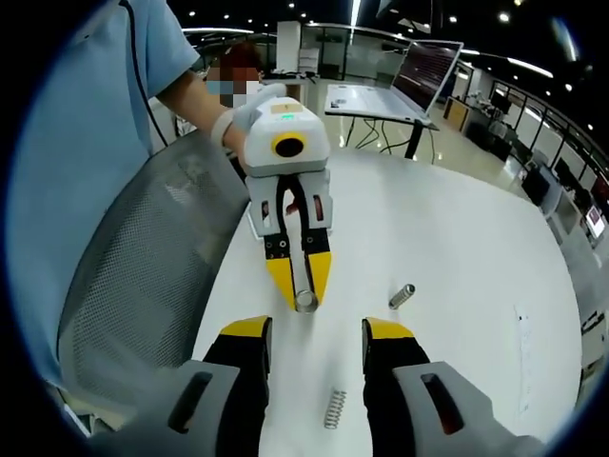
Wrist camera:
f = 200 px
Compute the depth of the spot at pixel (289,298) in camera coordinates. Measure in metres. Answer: About 0.173 m.
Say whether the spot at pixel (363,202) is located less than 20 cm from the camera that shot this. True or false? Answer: False.
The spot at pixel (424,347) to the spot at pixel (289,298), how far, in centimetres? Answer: I get 20.6 cm.
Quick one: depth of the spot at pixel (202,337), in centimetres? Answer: Roughly 21.4 cm from the viewpoint.
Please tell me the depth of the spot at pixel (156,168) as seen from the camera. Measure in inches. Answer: Roughly 8.4 in.
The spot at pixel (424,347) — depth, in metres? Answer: 0.215 m.
